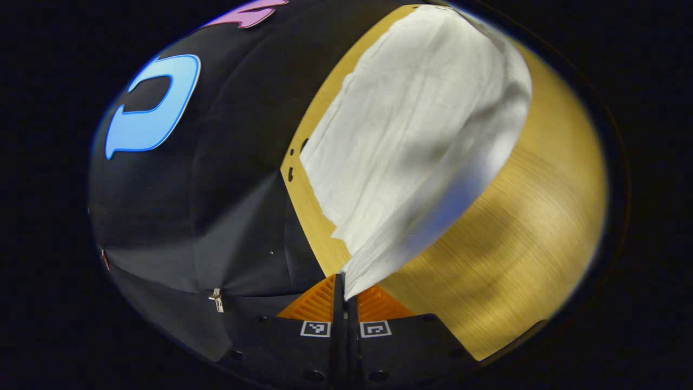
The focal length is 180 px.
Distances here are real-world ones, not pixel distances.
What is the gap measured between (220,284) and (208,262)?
0.095 meters

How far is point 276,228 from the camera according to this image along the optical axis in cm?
59.0

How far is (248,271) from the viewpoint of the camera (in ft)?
1.608

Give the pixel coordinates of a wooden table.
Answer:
[519,233]

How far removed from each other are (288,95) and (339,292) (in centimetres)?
52.1

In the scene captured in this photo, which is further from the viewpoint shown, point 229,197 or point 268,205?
point 268,205

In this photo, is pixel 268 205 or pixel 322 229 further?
pixel 268 205

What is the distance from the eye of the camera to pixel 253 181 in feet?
1.716

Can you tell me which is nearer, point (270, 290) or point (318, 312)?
point (318, 312)

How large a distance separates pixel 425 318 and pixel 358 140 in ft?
0.901

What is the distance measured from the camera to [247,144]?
418 millimetres

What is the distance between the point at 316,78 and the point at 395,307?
591mm

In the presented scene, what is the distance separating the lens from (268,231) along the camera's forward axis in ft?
1.869

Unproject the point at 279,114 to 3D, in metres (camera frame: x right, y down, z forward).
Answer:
(-0.193, -0.276, 0.423)

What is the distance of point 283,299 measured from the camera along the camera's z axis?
0.491 meters

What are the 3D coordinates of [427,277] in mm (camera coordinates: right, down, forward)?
(88, 97, 152)

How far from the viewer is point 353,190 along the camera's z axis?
26.1 centimetres

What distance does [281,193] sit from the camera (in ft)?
1.989
